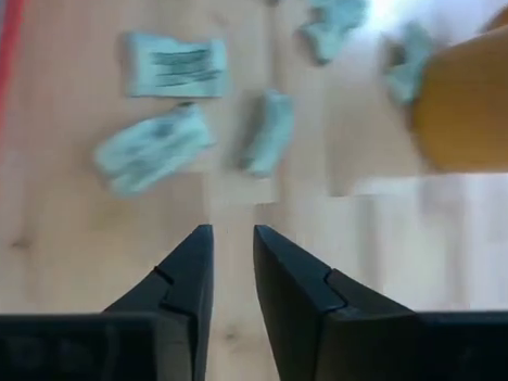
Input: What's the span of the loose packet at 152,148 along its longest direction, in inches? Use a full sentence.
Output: The longest measurement of the loose packet at 152,148 is around 2.3in.
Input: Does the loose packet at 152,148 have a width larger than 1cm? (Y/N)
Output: Y
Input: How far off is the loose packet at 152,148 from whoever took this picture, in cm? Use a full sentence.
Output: The camera sees the loose packet at 152,148 at a depth of 17.2cm.
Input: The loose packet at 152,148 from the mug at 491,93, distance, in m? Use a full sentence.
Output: distance from the loose packet at 152,148 to the mug at 491,93 is roughly 0.206m
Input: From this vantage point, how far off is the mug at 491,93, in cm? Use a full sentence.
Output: The range from the camera to the mug at 491,93 is 21.2cm.
